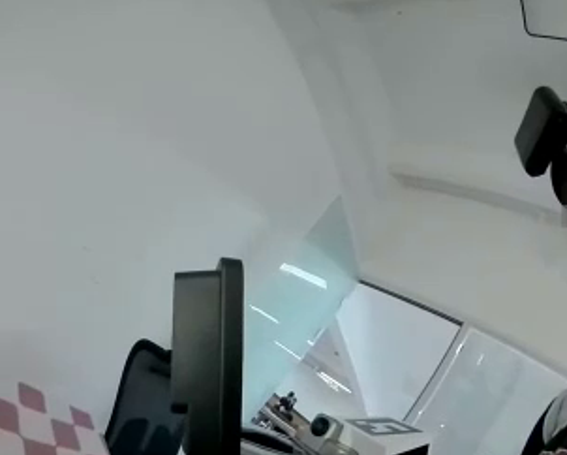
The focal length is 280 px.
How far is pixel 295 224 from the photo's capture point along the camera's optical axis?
67.64 inches

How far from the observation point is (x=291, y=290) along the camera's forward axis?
179.0cm

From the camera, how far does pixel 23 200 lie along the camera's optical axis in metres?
0.75

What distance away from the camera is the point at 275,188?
61.72 inches

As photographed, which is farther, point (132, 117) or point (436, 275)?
point (436, 275)

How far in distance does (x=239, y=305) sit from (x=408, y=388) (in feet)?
8.55

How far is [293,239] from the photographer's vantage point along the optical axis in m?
1.73

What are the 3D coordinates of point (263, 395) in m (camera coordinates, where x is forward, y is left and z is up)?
(1.808, 0.096, -1.193)

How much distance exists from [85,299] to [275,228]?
3.390ft

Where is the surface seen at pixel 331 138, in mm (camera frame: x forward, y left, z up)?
(1842, -295, 543)

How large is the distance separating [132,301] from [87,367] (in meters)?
0.38

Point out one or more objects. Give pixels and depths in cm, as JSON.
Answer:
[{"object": "handset", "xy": [209, 442], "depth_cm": 7.2}]

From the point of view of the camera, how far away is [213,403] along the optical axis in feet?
0.25

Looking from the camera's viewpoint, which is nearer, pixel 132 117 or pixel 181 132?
pixel 132 117

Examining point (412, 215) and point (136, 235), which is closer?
point (136, 235)

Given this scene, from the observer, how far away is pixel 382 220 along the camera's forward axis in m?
2.56

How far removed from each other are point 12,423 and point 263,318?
1.47m

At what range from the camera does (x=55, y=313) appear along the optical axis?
83.6cm
